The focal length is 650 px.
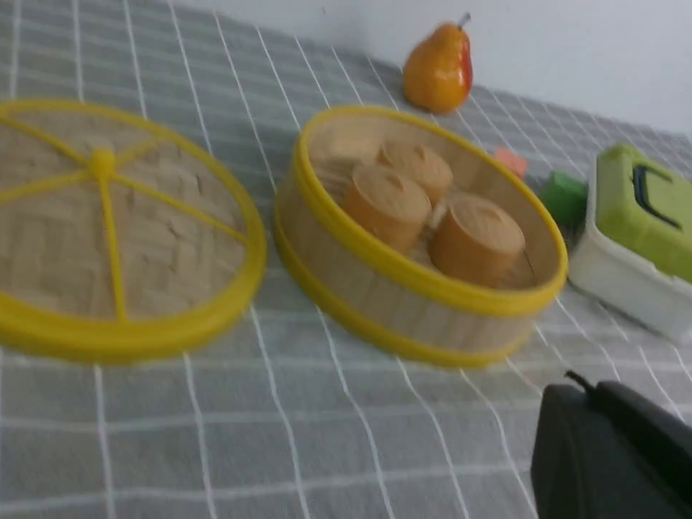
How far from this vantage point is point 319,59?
2.529 ft

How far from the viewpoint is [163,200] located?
1.332 ft

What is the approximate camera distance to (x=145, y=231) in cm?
38.4

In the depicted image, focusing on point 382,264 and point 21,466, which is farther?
point 382,264

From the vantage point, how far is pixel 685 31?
3.183ft

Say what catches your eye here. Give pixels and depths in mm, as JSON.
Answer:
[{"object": "basket", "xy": [414, 318], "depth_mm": 422}, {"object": "lid", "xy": [73, 231], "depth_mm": 361}]

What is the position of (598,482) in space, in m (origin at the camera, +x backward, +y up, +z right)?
(-0.087, -0.030, 0.033)

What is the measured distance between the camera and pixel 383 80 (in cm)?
80.5

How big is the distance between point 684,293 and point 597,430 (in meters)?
0.523

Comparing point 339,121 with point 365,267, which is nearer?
point 365,267

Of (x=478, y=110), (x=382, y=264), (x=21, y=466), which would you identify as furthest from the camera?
(x=478, y=110)

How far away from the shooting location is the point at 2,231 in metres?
0.348

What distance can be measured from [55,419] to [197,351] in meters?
0.088

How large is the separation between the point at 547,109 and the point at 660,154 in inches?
8.07

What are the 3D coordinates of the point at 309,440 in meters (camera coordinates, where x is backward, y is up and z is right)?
(-0.359, -0.100, -0.020)

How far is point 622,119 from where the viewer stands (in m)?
1.049

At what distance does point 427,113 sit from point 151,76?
1.096 feet

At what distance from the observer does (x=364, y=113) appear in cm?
55.0
